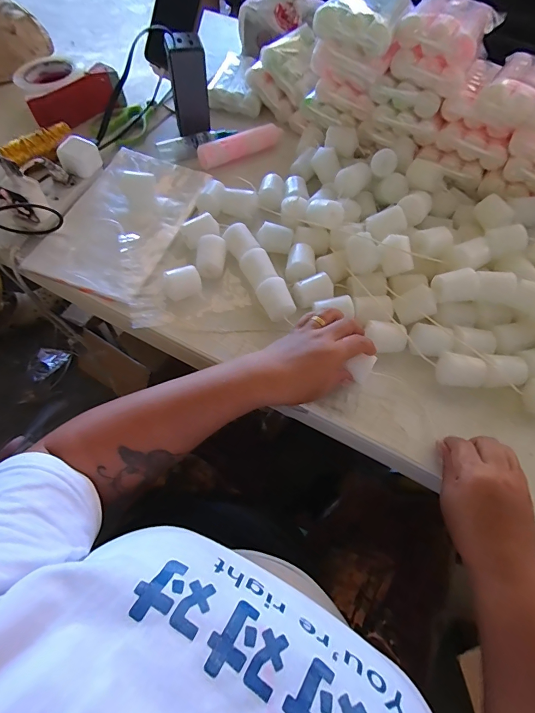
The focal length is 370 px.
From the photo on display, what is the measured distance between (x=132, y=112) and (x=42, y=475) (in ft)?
2.06

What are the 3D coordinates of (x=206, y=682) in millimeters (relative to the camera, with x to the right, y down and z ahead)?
(-32, 171, 191)

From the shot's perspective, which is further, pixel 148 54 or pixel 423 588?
pixel 148 54

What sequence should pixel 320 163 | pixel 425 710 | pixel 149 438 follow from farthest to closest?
pixel 320 163 → pixel 149 438 → pixel 425 710

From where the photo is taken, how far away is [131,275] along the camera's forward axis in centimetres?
45.8

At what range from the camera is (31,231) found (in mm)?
488

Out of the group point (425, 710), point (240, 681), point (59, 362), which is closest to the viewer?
point (240, 681)

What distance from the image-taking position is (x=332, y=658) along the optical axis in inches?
8.73

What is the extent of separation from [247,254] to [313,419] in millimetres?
220

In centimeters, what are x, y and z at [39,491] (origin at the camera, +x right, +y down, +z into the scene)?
(-17.0, 10.0, 27.2)

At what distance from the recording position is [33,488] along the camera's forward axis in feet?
0.89

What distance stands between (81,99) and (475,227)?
655 millimetres

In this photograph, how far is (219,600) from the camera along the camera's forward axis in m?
0.22

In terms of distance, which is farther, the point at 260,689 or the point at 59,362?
the point at 59,362

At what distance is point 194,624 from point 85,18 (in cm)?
121.8

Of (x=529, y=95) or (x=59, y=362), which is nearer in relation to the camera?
(x=529, y=95)

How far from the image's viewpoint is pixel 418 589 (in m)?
0.44

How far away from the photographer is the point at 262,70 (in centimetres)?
62.5

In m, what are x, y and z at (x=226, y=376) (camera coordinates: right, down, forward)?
(-0.038, 0.019, 0.340)

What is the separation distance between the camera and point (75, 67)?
0.63 metres

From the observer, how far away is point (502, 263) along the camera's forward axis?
0.46 m

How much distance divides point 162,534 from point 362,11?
0.62m

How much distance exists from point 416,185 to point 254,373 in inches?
15.49
